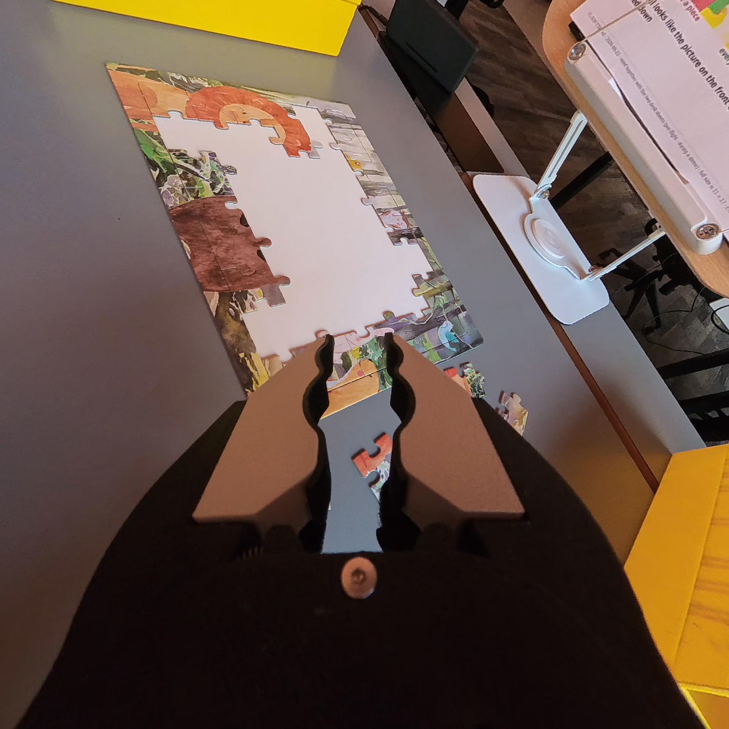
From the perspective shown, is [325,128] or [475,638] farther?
[325,128]

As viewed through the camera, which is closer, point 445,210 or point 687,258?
point 687,258

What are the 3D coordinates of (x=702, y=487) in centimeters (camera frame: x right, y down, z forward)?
(32.1, 11.7, 29.0)

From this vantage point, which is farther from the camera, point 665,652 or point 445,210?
point 445,210

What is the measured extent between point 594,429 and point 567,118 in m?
4.447

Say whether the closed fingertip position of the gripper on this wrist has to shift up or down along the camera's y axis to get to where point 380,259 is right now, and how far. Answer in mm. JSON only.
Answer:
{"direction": "up", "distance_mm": 80}

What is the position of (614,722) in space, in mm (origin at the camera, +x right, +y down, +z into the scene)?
(30, 43, 37)

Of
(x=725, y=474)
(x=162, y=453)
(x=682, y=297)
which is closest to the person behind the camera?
(x=162, y=453)

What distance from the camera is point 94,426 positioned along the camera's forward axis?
0.485ft

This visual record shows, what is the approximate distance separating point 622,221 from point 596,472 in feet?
11.856

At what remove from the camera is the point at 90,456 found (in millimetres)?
143

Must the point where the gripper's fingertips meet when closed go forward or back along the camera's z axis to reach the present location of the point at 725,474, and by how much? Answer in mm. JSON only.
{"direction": "forward", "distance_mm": 135}

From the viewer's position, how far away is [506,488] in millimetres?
68

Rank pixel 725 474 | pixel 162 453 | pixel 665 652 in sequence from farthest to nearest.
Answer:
pixel 725 474, pixel 665 652, pixel 162 453

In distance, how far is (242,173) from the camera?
24.1 centimetres

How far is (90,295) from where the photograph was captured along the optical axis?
0.167 meters

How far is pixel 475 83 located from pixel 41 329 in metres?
3.414

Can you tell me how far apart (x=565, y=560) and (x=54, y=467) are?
0.193m

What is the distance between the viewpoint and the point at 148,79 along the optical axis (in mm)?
234

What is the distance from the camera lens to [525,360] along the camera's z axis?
309 millimetres

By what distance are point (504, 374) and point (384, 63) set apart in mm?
442

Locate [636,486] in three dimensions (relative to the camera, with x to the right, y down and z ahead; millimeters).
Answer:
(279, 125, 313)

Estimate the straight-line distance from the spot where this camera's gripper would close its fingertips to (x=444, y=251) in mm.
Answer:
211

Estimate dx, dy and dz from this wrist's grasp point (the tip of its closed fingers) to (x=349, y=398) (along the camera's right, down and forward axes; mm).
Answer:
(-8, 37, 58)

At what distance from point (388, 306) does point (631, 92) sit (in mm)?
271

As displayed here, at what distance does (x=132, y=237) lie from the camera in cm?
18.7

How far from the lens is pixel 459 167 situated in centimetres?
41.6
